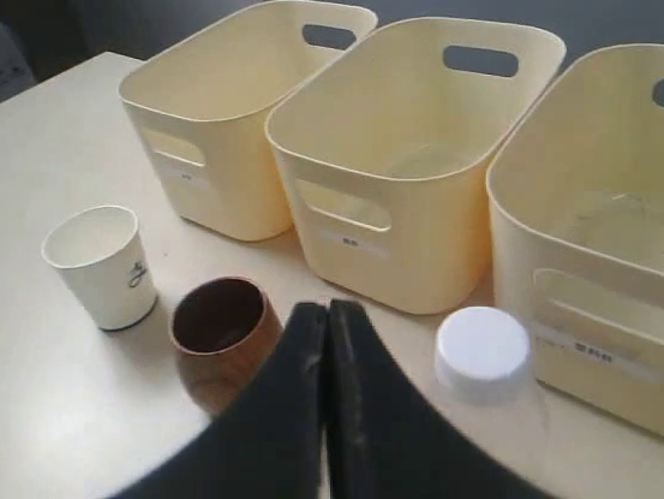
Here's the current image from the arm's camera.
To reach the wooden cup at (226, 325), the paper cup at (113, 297) would have to move horizontally in the image, toward the right.
Pushing the bottle to the paper cup at (113, 297) moves it, in depth from the camera, farther
direction to move the paper cup at (113, 297) to reach the bottle, left or right: right
Pushing the bottle to the wooden cup at (226, 325) moves it, in depth from the camera, farther
